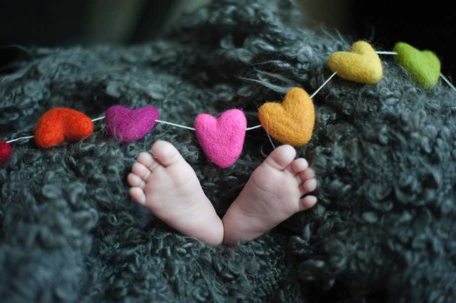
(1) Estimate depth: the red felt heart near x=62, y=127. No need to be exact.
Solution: 43 cm
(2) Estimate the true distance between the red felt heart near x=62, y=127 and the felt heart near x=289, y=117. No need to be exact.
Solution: 15 cm
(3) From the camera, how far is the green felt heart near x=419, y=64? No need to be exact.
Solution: 44 cm
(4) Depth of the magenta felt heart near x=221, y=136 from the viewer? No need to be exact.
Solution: 42 cm
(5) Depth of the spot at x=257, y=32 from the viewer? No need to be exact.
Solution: 47 cm
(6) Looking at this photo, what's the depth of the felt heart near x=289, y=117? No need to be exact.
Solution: 42 cm
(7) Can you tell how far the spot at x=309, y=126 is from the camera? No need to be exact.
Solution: 42 cm
